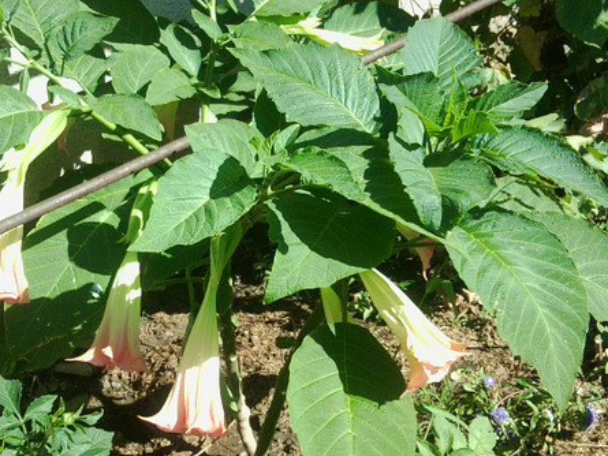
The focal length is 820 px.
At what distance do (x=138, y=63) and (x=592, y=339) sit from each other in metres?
1.62

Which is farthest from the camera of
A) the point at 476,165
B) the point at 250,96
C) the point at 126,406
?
the point at 126,406

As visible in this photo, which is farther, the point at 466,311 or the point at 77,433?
the point at 466,311

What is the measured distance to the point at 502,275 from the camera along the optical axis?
1.16 metres

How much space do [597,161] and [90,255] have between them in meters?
1.63

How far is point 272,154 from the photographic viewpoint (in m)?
1.29

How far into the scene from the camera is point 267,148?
129 centimetres

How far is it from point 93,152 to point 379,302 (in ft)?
4.05

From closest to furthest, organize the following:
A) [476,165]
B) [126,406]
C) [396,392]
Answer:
[476,165] → [396,392] → [126,406]

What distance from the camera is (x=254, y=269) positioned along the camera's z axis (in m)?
2.58

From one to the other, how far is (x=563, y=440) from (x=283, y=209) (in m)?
1.30

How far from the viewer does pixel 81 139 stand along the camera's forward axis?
7.55 ft

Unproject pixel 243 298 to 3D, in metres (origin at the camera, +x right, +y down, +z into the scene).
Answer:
(-0.19, 0.22, 2.51)

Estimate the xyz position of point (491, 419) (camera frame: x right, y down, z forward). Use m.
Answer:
(0.49, 0.50, 2.18)

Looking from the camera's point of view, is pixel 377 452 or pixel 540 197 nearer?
pixel 377 452

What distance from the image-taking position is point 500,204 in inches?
59.4

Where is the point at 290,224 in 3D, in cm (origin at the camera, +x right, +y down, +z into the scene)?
(-2, 0, 121)

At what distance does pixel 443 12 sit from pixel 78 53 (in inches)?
72.0

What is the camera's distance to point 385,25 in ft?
6.47

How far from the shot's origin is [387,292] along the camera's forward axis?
1446 mm

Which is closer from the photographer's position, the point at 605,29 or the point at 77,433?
the point at 77,433

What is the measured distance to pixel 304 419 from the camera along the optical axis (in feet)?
4.29

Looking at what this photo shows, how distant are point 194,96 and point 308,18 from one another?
0.34 m
